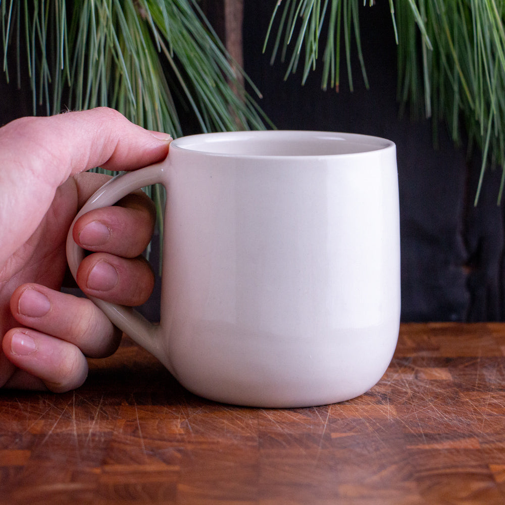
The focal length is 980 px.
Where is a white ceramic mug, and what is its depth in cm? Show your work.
Location: (271, 264)
Edges: (264, 133), (279, 406)
Apparent size = sqrt((279 - 264)^2 + (406 - 133)^2) = 273 px
Actual size ≈ 9.4 cm
Depth = focal length * actual size / apparent size = 980 * 9.4 / 273 = 33.7 cm
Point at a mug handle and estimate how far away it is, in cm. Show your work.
Location: (77, 253)
Edges: (116, 175), (125, 333)
Apparent size = sqrt((125 - 116)^2 + (333 - 175)^2) = 158 px
Actual size ≈ 5.9 cm
Depth = focal length * actual size / apparent size = 980 * 5.9 / 158 = 36.6 cm
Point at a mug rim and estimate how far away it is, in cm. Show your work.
Location: (288, 134)
Edges: (170, 143), (394, 143)
Apparent size = 394 - 170 = 224 px
Actual size ≈ 8.6 cm
Depth = focal length * actual size / apparent size = 980 * 8.6 / 224 = 37.6 cm
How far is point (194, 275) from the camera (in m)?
0.341
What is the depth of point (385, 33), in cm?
43.9
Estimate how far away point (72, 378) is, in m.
0.366
